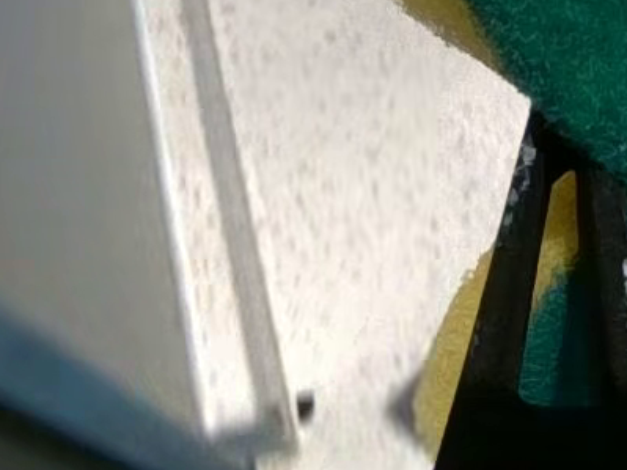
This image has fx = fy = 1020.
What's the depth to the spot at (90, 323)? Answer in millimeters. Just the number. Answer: 227
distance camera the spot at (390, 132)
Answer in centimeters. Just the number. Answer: 35.9
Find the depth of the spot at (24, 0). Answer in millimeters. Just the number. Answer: 247
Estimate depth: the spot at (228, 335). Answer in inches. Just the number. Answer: 11.7
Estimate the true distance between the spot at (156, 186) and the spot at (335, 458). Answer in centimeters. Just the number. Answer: 9.7
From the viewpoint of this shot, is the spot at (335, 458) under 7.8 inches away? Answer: no
